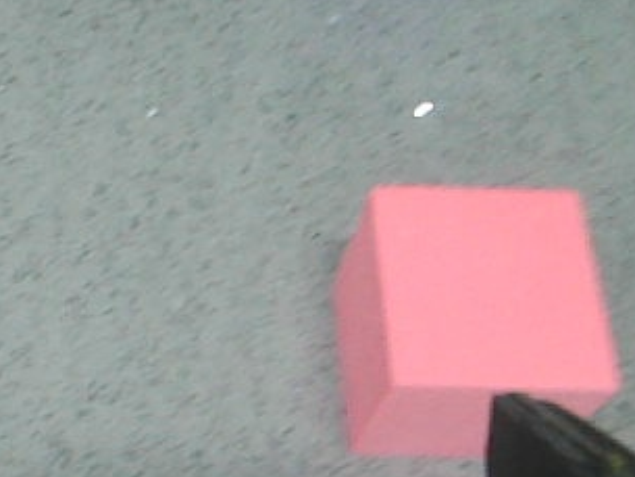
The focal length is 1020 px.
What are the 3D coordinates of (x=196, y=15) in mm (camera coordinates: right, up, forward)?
(-48, 88, 401)

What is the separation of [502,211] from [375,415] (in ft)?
0.225

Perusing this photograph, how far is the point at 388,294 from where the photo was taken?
283 millimetres

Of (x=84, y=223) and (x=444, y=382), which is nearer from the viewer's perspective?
(x=444, y=382)

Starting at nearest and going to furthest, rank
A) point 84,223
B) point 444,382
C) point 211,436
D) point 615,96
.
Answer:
point 444,382, point 211,436, point 84,223, point 615,96

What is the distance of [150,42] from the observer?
0.391m

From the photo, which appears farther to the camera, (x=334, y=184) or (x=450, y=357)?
(x=334, y=184)

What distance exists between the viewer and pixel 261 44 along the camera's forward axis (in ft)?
1.310

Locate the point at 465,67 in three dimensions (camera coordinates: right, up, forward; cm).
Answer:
(5.7, 6.6, 40.9)

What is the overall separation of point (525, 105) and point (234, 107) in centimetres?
11.2

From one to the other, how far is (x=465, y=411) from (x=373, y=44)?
6.77 inches

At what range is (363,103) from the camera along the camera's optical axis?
15.45 inches

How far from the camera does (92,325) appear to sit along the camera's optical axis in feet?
1.075

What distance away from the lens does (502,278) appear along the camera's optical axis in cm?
29.1

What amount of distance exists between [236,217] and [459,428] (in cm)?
10.8

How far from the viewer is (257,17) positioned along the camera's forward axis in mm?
406

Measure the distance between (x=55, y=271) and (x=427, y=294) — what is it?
128mm

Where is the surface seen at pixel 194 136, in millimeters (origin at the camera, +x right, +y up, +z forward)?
(-45, 38, 372)

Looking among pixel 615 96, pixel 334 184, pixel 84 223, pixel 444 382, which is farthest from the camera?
pixel 615 96

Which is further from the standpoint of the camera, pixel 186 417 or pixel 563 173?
pixel 563 173

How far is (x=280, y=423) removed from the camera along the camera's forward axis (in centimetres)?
32.3

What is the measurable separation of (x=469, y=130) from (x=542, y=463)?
29.7cm

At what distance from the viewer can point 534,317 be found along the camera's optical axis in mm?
287
